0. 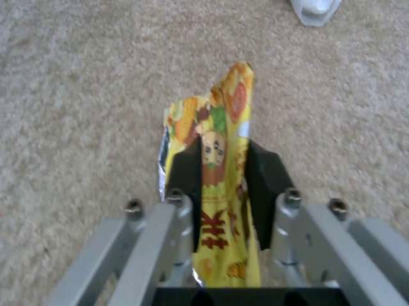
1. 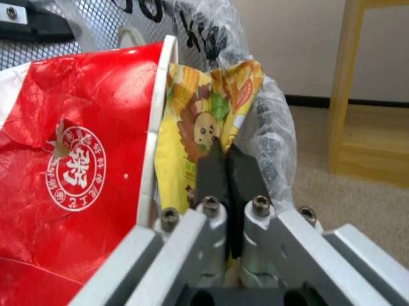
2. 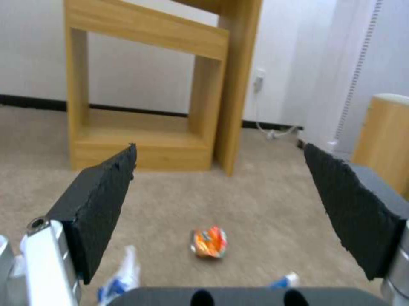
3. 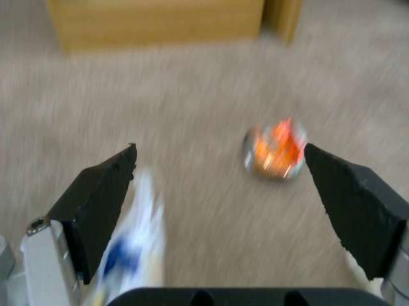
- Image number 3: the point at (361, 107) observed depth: 18.8 inches
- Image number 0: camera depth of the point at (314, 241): 2.7 inches
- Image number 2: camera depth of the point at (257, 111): 68.1 inches
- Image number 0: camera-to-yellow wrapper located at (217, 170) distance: 5.1 inches
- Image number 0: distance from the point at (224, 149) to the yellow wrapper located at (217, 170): 0.4 inches
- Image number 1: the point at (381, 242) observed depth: 18.4 inches
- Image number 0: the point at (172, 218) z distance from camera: 2.9 inches
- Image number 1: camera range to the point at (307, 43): 45.9 inches
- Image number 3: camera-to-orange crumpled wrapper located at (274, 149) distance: 13.1 inches
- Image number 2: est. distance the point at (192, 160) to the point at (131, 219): 14.8 inches
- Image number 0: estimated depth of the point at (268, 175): 3.7 inches
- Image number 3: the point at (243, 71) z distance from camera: 21.7 inches
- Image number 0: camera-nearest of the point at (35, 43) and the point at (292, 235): the point at (292, 235)
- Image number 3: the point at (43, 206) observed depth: 11.9 inches
